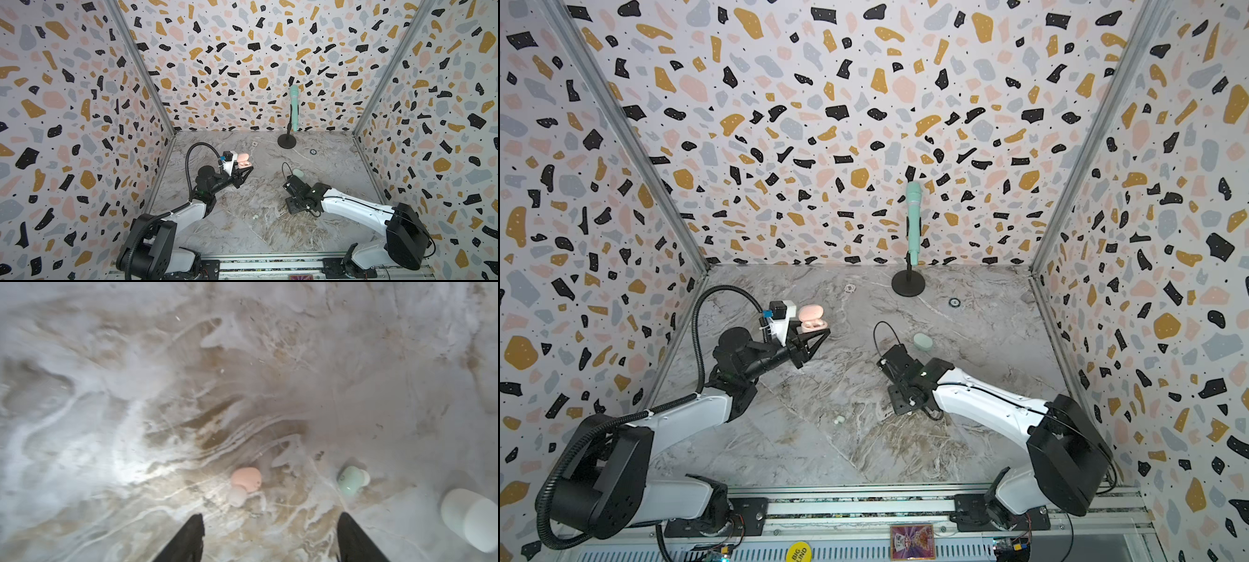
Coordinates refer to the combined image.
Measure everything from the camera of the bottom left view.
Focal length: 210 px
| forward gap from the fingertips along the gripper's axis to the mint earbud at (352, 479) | 2.3 inches |
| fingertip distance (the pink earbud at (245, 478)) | 2.4 inches |
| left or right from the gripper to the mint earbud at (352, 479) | right |
